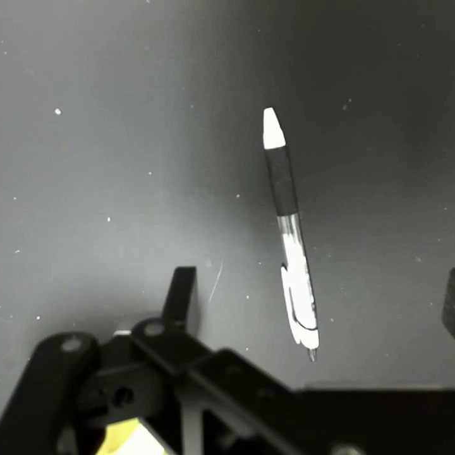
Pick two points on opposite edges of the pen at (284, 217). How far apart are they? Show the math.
Actual size ≈ 14.2 cm
Endpoints: (266, 108), (309, 359)
Size in the image = √((309 − 266)² + (359 − 108)²) = 255 px
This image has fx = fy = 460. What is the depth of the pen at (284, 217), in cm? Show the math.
Distance from the camera = focal length × actual size ÷ size in the image = 460 × 14.2 ÷ 255 = 25.6 cm
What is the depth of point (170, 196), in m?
0.24
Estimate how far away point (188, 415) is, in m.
0.10
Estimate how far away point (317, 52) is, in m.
0.23
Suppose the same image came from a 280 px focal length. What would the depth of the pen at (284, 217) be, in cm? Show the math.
Distance from the camera = focal length × actual size ÷ size in the image = 280 × 14.2 ÷ 255 = 15.6 cm
